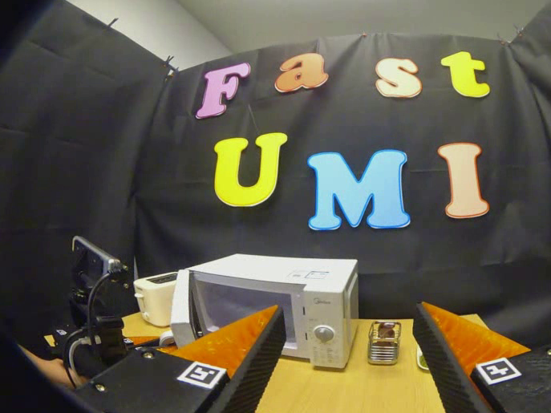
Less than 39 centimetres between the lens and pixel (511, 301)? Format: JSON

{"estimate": false}

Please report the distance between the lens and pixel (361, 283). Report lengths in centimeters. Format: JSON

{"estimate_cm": 80.0}

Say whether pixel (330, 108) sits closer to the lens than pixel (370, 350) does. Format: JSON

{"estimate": false}

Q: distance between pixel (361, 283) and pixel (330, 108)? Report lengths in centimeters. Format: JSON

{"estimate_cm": 73.2}

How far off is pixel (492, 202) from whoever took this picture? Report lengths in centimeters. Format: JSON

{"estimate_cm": 63.0}

